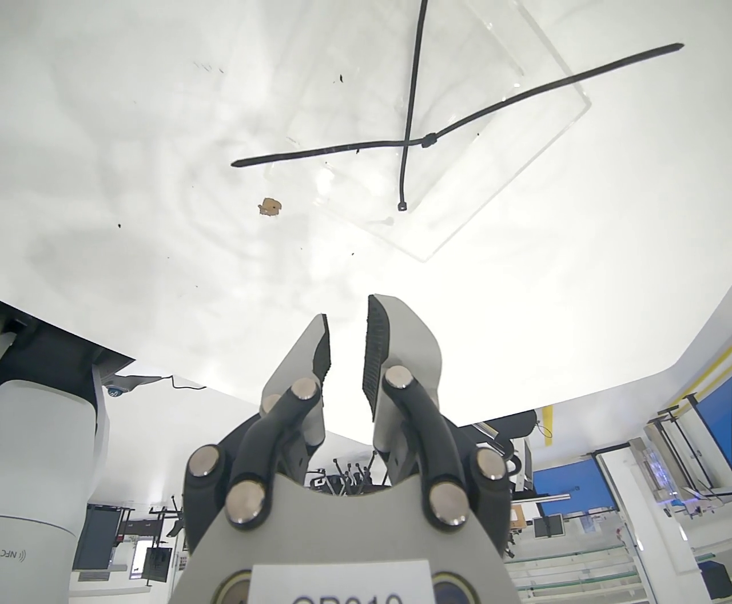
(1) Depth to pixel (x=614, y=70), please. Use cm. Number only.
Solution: 12.5
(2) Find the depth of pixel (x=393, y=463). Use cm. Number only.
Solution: 8.0
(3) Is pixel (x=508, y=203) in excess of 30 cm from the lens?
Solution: Nope
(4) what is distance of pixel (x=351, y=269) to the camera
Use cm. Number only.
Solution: 21.7
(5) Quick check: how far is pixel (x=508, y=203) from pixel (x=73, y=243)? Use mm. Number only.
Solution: 293
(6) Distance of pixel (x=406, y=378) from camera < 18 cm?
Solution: Yep
